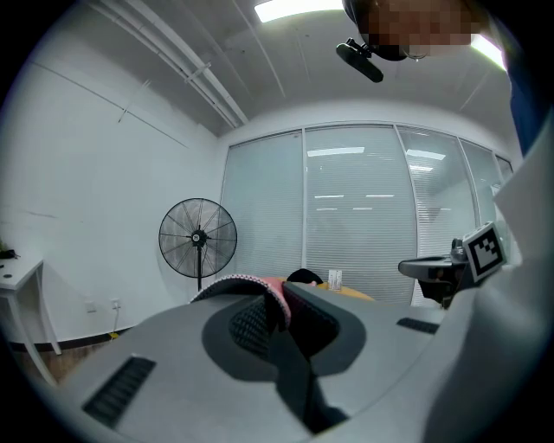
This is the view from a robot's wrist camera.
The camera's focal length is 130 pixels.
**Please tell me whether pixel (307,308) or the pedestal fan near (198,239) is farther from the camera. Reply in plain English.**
The pedestal fan near (198,239) is the more distant one.

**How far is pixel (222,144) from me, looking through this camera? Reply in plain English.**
Around 166 centimetres.

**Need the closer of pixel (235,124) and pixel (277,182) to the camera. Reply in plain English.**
Looks like pixel (277,182).

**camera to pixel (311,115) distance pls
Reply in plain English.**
The camera is 127 centimetres from pixel (311,115).

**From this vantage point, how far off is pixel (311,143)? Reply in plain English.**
About 125 centimetres.

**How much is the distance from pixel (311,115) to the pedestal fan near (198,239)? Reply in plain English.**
Best guess: 183 centimetres.

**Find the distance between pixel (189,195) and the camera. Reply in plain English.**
Roughly 133 centimetres from the viewpoint.

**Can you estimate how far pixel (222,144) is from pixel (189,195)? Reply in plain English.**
Looks like 92 centimetres.

